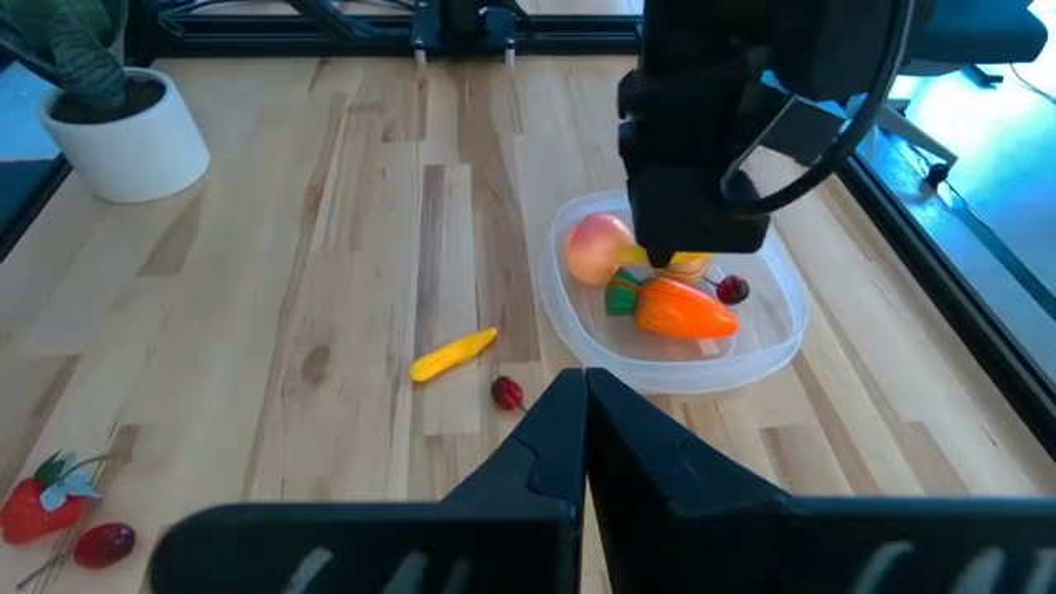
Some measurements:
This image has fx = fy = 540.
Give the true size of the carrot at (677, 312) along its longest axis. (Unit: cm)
About 9.4 cm.

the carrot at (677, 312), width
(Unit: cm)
About 3.6 cm.

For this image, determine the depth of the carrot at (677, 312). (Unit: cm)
About 36.3 cm.

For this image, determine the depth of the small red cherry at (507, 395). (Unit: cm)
About 33.6 cm.

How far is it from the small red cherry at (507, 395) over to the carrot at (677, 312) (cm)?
About 12.7 cm.

